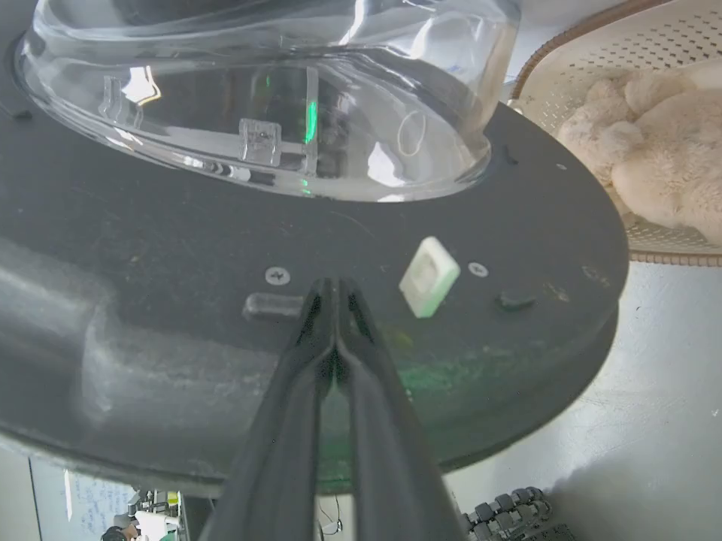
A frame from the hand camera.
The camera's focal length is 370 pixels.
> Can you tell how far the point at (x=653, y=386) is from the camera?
494 mm
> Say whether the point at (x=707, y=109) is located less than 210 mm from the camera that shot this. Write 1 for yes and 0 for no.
0
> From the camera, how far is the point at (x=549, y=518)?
586 mm
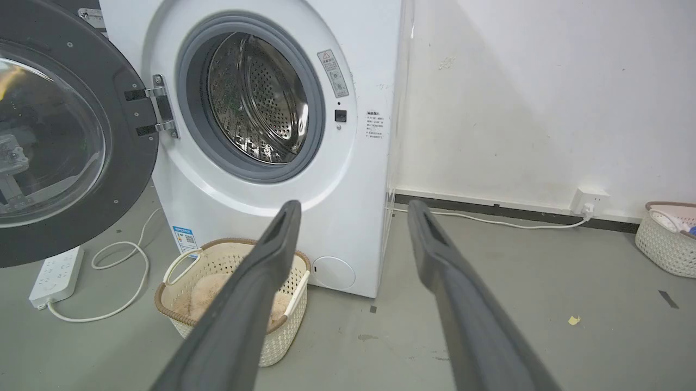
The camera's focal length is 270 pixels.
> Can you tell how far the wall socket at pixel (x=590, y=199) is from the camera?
916 mm
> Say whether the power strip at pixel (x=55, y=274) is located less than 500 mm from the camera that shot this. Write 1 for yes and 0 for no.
0
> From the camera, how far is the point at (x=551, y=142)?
898 mm
